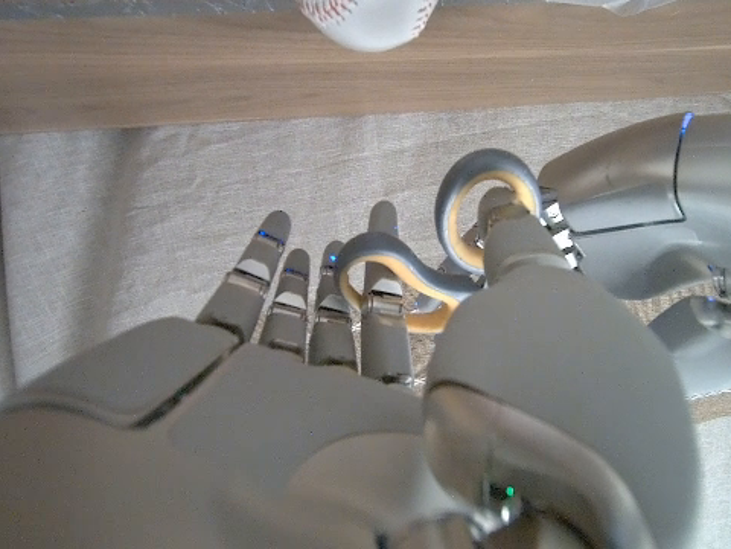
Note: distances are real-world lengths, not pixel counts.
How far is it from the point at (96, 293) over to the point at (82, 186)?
5.6 inches
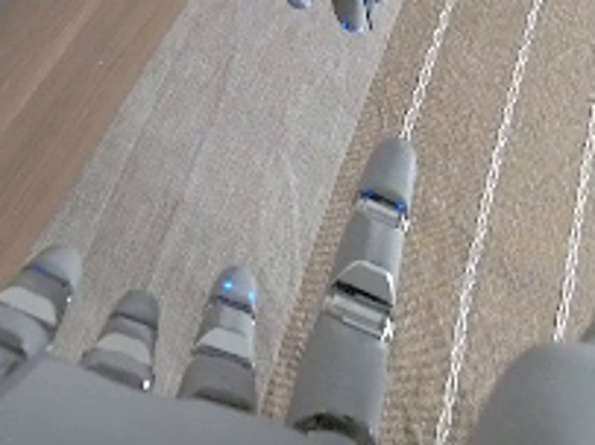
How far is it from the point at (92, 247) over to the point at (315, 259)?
8.0 inches
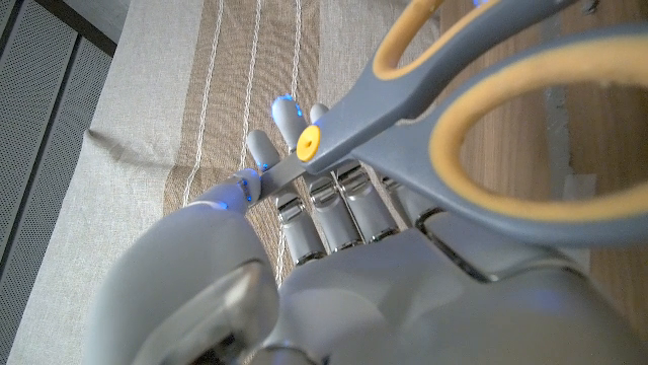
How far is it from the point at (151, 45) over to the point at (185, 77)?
6.0 inches
